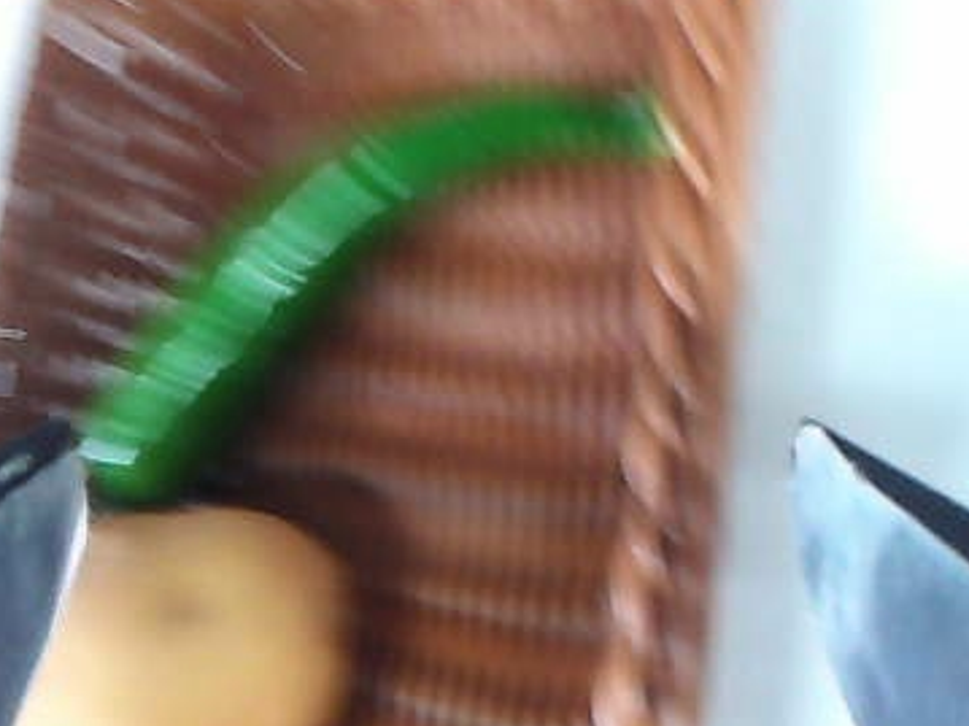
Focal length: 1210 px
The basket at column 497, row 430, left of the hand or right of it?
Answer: Right.
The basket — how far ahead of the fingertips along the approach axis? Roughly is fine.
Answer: About 131 mm.
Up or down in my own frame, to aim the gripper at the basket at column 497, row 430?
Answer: Down.
